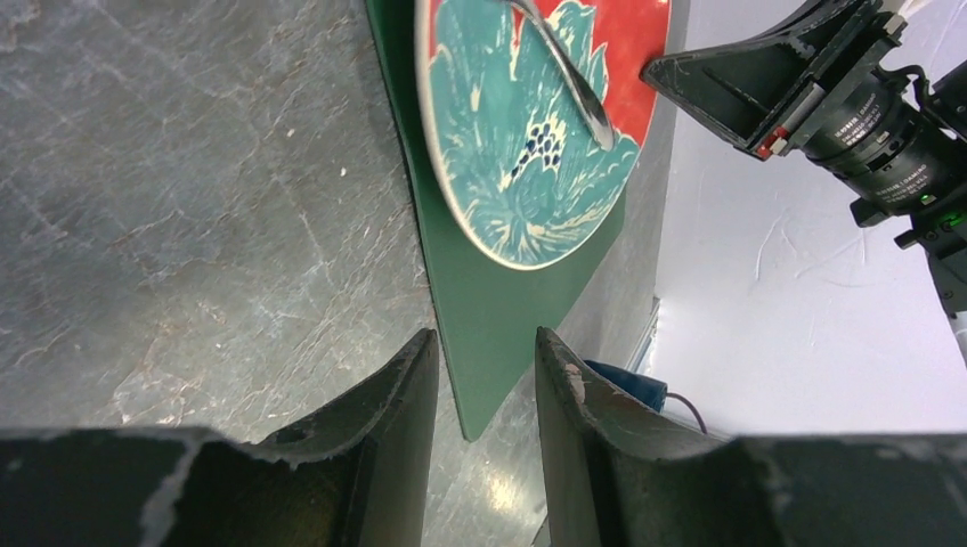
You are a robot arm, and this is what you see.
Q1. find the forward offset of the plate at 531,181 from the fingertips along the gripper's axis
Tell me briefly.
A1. Approx. 126 millimeters.

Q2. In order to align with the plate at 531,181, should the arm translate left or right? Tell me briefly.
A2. Confirmed: right.

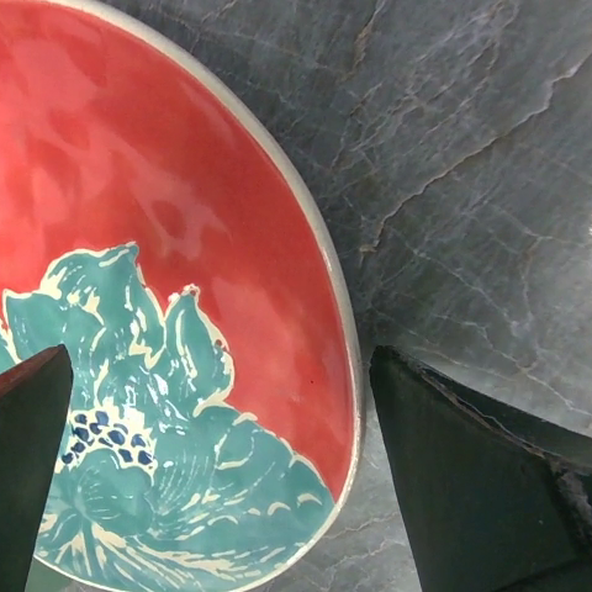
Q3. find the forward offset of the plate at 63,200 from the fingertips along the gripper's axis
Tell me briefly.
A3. Approx. 50 millimeters.

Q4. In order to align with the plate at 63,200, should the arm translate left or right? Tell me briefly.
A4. Confirmed: left.

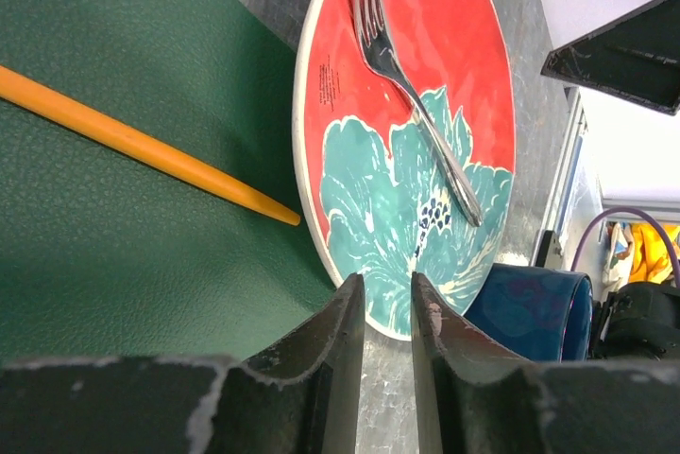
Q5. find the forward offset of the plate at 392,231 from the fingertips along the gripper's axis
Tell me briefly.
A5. Approx. 58 millimeters.

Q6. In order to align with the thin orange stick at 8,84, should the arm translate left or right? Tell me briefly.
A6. Confirmed: left.

